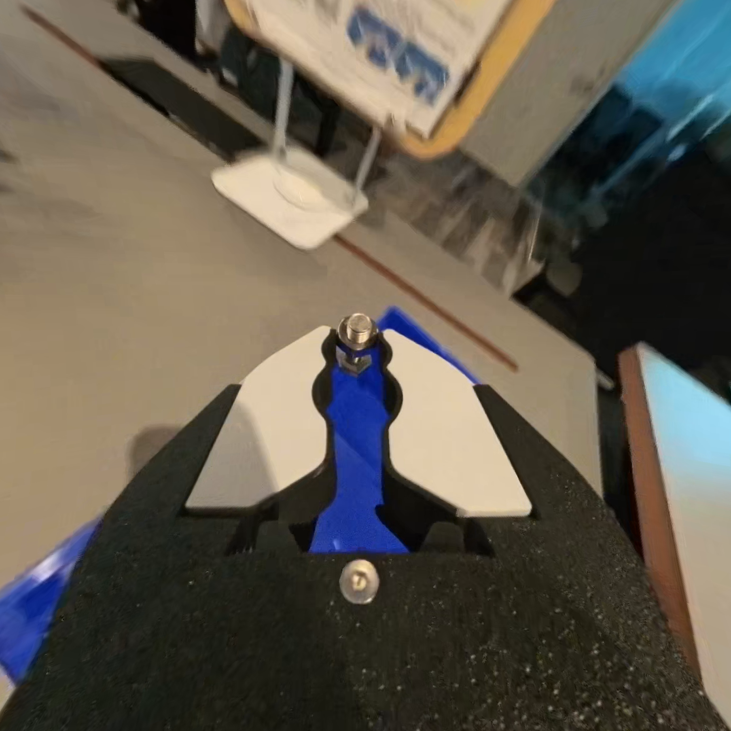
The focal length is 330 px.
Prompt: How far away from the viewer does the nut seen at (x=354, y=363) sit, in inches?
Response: Around 5.6 in.

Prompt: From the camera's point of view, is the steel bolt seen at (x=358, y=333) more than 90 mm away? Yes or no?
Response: Yes.

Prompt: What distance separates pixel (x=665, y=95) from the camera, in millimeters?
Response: Around 2880 mm.

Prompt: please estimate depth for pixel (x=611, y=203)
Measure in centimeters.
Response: Around 308.5 cm.

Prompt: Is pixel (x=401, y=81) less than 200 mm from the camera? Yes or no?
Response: No.

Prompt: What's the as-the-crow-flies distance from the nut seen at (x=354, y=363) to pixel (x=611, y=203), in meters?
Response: Around 4.049 m.

